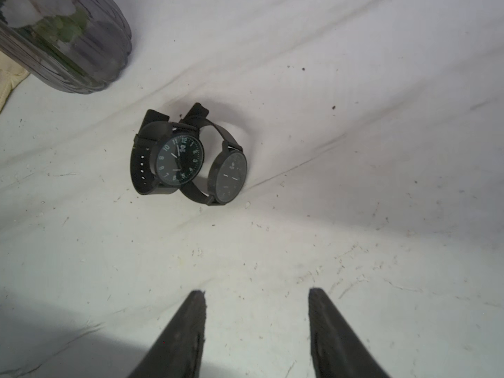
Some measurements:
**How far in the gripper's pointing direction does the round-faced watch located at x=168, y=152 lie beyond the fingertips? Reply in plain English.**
0.089 m in the pointing direction.

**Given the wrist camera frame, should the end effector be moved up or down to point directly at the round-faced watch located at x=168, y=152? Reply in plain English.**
Camera frame says up.

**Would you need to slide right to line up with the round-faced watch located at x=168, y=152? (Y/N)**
N.

